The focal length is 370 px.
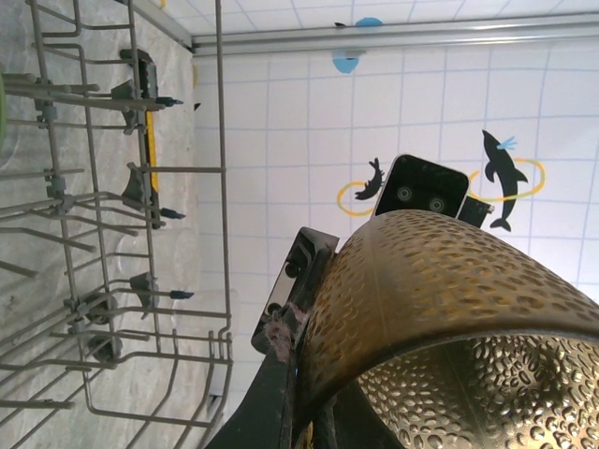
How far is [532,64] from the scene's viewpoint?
62.8cm

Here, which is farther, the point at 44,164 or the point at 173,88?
the point at 173,88

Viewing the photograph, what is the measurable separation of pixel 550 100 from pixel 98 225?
733 millimetres

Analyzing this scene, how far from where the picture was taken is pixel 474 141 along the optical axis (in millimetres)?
663

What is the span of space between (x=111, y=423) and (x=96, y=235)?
229 millimetres

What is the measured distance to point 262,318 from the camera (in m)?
0.179

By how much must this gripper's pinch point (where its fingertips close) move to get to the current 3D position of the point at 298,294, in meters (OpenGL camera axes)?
(-0.001, 0.001, -0.077)

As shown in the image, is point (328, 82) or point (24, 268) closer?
point (24, 268)

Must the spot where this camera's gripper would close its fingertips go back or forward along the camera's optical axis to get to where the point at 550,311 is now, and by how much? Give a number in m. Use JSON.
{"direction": "back", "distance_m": 0.028}

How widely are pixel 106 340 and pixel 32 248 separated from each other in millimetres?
132

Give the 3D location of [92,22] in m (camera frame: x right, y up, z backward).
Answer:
(-0.221, 0.218, -0.388)

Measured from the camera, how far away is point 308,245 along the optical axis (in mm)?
178

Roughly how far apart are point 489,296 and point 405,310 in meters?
0.016

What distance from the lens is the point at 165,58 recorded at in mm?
542

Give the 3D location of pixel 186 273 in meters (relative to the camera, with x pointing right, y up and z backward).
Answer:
(-0.192, -0.081, -0.629)

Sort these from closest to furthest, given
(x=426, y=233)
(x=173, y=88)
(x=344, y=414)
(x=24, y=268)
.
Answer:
(x=344, y=414)
(x=426, y=233)
(x=24, y=268)
(x=173, y=88)

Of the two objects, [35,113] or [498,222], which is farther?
[498,222]

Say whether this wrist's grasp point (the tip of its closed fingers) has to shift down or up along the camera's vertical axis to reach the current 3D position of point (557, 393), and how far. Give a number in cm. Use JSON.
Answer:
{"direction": "down", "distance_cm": 1.9}

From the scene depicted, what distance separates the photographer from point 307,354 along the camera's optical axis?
3.39 inches

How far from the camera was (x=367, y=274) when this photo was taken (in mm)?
95

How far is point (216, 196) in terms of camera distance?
746 mm

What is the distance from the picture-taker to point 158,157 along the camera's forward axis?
0.529m

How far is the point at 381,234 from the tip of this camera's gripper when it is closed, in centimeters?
4.5

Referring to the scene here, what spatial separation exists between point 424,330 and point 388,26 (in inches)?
26.70

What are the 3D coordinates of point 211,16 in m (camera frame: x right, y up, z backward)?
(-0.141, 0.342, -0.592)

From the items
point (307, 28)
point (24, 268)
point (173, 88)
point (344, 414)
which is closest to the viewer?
point (344, 414)

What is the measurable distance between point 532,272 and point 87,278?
0.419 m
